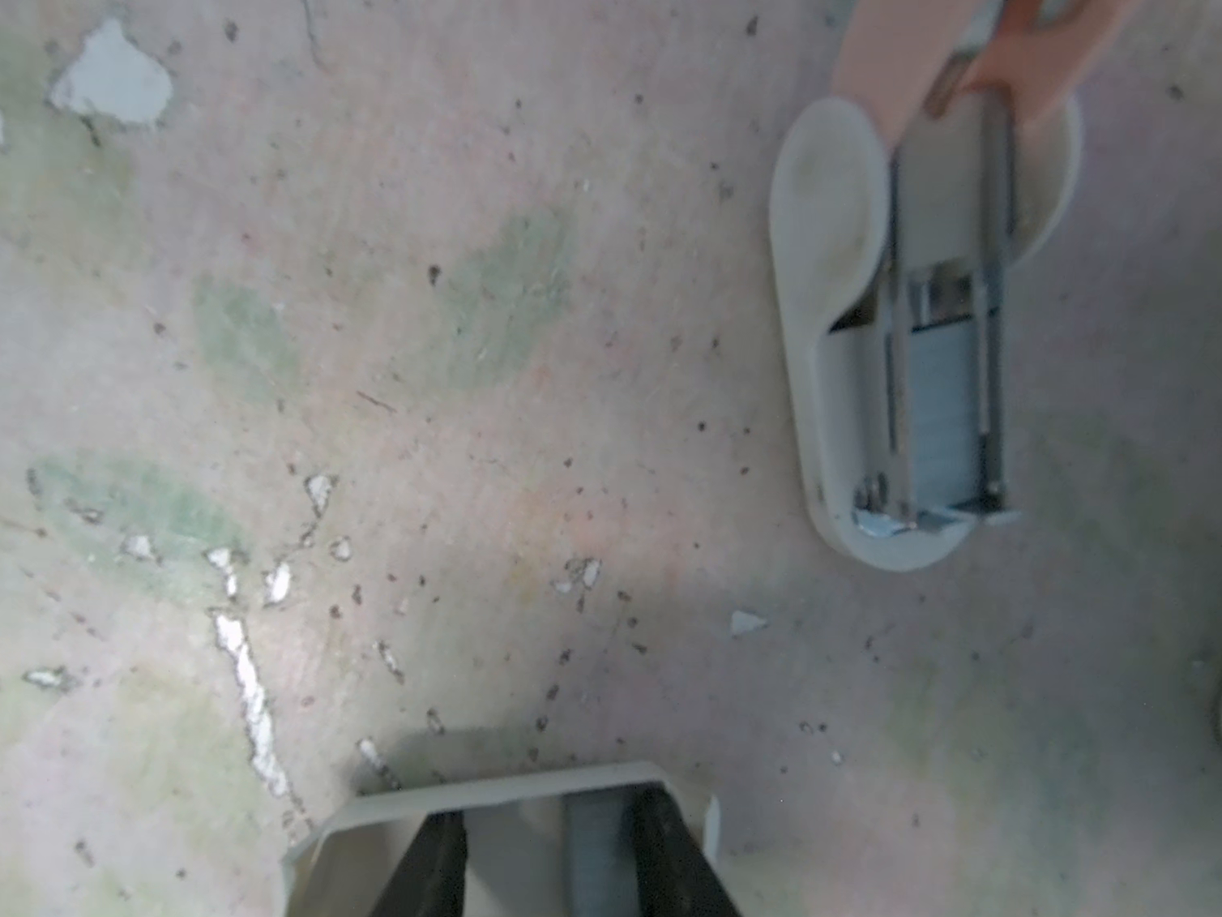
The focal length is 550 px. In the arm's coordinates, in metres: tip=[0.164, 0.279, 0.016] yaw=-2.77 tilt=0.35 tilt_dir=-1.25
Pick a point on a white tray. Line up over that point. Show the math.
White tray: pixel (493, 796)
Going straight down, the gripper lands at: (536, 822)
Error right in the image ≈ -0.007 m
Error up in the image ≈ 0.006 m
Image right, in the arm's axes = (cos(yaw), sin(yaw)) = (cos(-2.77), sin(-2.77)) = (-0.932, -0.363)
Image up, in the arm's axes = (-sin(yaw), cos(yaw)) = (0.363, -0.932)
Move = error right · image right + error up · image up = -0.007 · (-0.932, -0.363) + 0.006 · (0.363, -0.932) = (0.009, -0.003) m
Target = tip + move = (0.164, 0.279) + (0.009, -0.003) = (0.173, 0.276) m
Length of the move = √(0.009² + (-0.003)²) = 0.009 m
Lined up before moving (within 0.02 m)? 0.009 < 0.02, so yes
